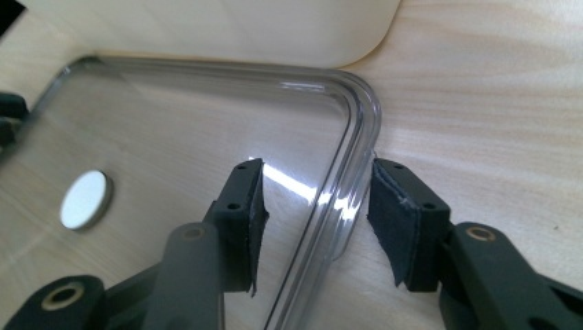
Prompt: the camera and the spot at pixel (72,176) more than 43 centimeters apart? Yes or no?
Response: No.

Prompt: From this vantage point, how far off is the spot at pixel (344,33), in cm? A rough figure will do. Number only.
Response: 12

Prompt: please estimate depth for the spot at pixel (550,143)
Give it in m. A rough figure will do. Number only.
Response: 0.10

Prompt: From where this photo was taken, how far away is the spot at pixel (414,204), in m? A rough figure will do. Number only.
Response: 0.07

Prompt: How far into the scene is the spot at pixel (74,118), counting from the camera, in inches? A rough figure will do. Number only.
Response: 9

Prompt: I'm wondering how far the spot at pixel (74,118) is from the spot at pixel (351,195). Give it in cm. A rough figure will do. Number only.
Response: 23

